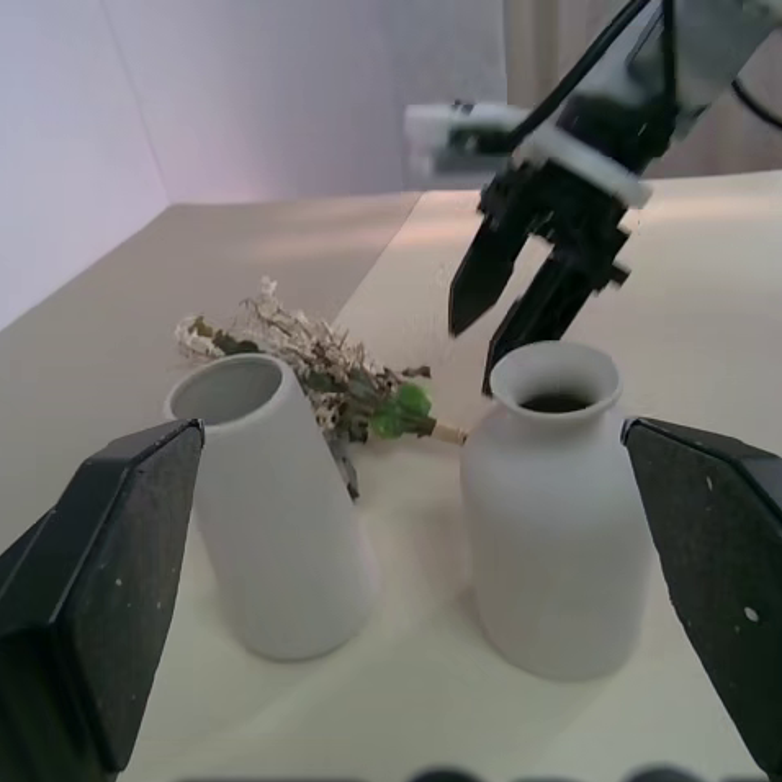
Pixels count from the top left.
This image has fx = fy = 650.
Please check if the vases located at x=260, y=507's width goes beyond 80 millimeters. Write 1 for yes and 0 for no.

0

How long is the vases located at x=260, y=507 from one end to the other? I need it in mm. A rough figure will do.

roughly 144 millimeters

